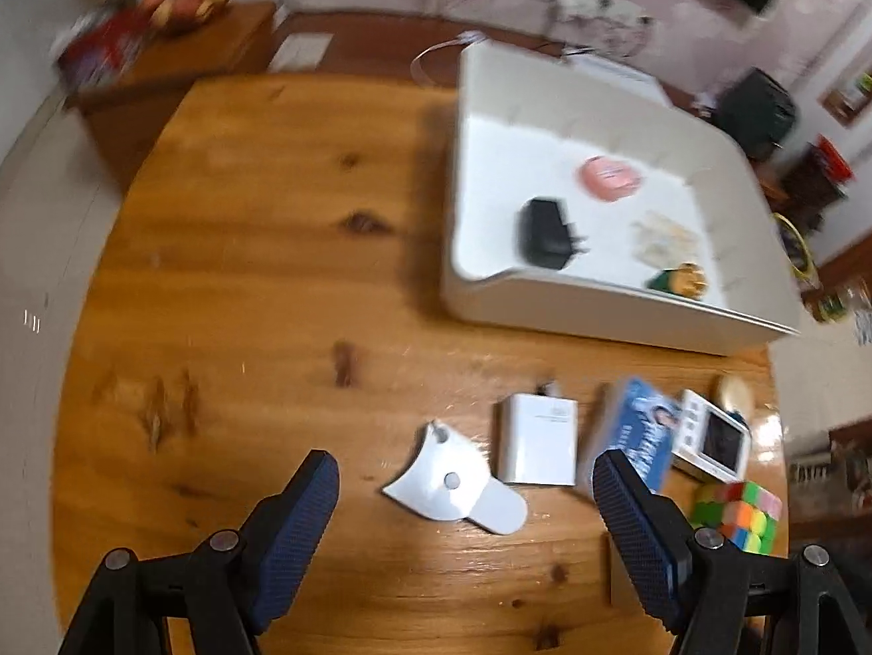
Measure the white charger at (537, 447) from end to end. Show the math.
True span ≈ 5.4 cm
Opposite edges: (536, 484), (540, 395)
Apparent span = √((540 - 536)² + (484 - 395)²) = 89 px
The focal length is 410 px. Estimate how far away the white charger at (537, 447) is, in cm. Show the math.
Depth = focal length · true span / apparent span = 410 · 5.4 / 89 = 24.9 cm
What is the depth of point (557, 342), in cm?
29.0
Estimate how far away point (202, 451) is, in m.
0.211
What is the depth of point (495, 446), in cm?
25.5
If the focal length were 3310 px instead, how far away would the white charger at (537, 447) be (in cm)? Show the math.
Depth = focal length · true span / apparent span = 3310 · 5.4 / 89 = 200.8 cm
